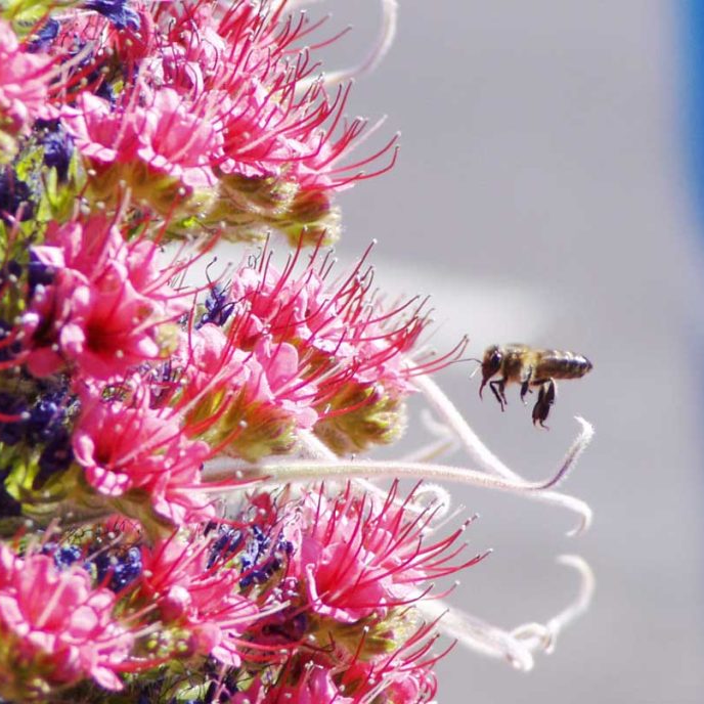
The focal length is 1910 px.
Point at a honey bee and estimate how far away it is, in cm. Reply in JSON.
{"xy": [530, 372], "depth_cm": 25.2}
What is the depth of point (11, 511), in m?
0.17
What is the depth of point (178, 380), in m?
0.18
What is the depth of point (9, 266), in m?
0.17
